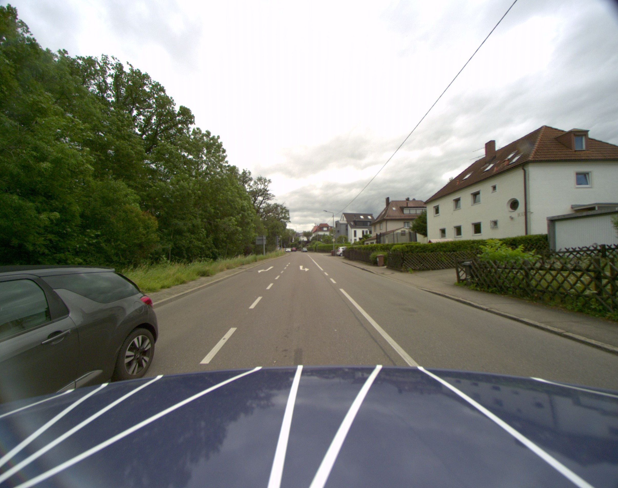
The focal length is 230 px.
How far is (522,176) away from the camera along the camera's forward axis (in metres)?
17.6

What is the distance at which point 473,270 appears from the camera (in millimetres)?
8053

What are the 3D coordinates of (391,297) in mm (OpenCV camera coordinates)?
(2719, 1790, 7810)

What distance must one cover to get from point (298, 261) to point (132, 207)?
16927mm

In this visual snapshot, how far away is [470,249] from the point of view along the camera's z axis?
14.2 m

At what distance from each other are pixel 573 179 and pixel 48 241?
3030 cm

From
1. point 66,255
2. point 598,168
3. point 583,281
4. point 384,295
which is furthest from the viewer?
point 598,168

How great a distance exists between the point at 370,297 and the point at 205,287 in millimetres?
6776

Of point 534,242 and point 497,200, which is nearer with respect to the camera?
point 534,242

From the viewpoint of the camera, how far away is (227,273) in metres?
15.4

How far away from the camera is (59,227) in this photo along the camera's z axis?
1006 centimetres

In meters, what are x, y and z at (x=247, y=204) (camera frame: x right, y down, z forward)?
(-8.01, -5.15, 30.29)

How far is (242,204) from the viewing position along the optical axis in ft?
97.0

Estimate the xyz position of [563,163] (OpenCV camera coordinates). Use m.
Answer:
(17.59, -5.54, 17.00)

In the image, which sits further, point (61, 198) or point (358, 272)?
point (358, 272)

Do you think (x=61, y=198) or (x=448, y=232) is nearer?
(x=61, y=198)

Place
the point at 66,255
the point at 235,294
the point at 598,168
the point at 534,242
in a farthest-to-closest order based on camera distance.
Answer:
the point at 598,168, the point at 534,242, the point at 66,255, the point at 235,294

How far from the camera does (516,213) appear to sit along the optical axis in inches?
709

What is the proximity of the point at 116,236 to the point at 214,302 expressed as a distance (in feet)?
30.2

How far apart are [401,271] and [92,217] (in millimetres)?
18532

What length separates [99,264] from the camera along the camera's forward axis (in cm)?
1198

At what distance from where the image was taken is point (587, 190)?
17.1 metres

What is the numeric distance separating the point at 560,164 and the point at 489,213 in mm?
5032
